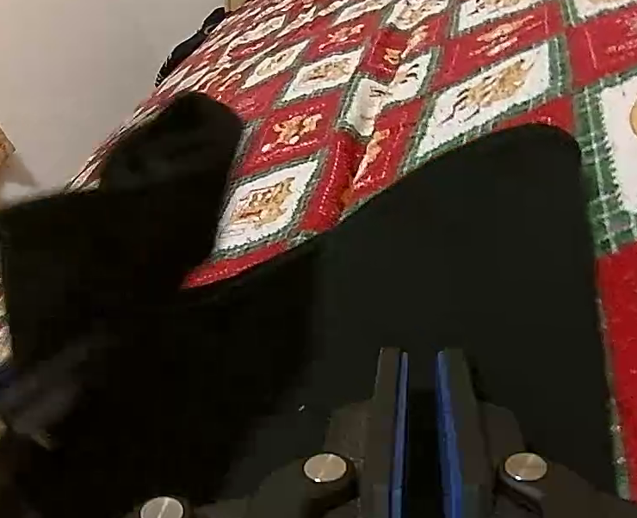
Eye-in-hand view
Prompt: In terms of distance from the camera, does the spot at pixel [563, 82] exceed the spot at pixel [417, 301]? Yes or no?
Response: yes

Prompt: What depth does the camera see the spot at pixel [610, 508] at? Use a full sentence.
Response: The camera sees the spot at pixel [610, 508] at a depth of 6.5 centimeters.

Prompt: The spot at pixel [109, 383] is further than the spot at pixel [14, 399] by how much? Use a full sentence.
Response: The difference in camera distance, the spot at pixel [109, 383] minus the spot at pixel [14, 399], is 2.9 centimeters.

Prompt: How far is the spot at pixel [417, 301] from the spot at pixel [86, 114]? Use a full sentence.
Response: The spot at pixel [417, 301] and the spot at pixel [86, 114] are 206.4 centimeters apart.

Prompt: depth check: the spot at pixel [86, 114] beyond the spot at pixel [625, 248]? Yes or no?
Response: yes

Prompt: How far would I have to move to get from the spot at pixel [14, 399] to the spot at pixel [610, 508] in a straight line? Use a full sentence.
Response: Between the spot at pixel [14, 399] and the spot at pixel [610, 508], the distance is 13.9 centimeters.

